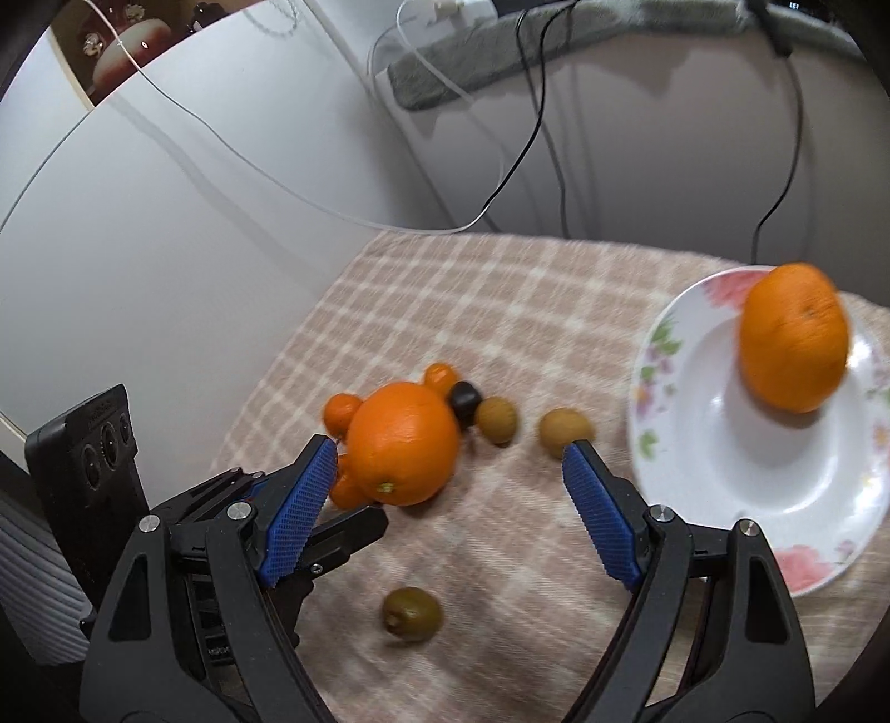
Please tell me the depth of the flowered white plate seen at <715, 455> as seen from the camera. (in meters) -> Around 0.126 meters.
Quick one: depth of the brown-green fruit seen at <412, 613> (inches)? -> Roughly 5.1 inches from the viewpoint.
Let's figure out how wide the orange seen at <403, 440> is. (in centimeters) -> The orange seen at <403, 440>: about 5.9 centimeters.
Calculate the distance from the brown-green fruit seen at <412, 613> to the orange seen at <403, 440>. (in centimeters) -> About 8.9 centimeters.
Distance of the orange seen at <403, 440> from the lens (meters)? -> Roughly 0.161 meters.
